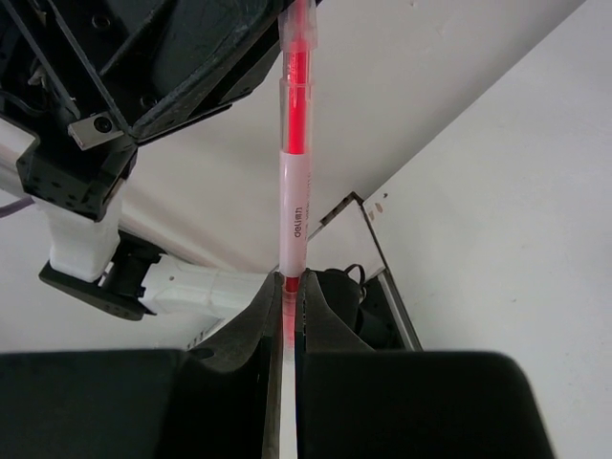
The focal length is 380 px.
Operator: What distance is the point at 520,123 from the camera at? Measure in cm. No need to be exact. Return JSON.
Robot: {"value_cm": 50}
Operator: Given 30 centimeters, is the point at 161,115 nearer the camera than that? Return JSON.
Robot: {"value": true}
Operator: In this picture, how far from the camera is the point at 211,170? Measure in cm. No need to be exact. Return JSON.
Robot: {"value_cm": 68}
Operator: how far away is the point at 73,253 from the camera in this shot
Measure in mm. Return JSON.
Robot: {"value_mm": 387}
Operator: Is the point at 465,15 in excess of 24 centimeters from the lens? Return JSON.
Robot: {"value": true}
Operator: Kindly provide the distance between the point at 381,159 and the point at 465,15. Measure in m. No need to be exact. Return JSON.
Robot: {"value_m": 0.26}
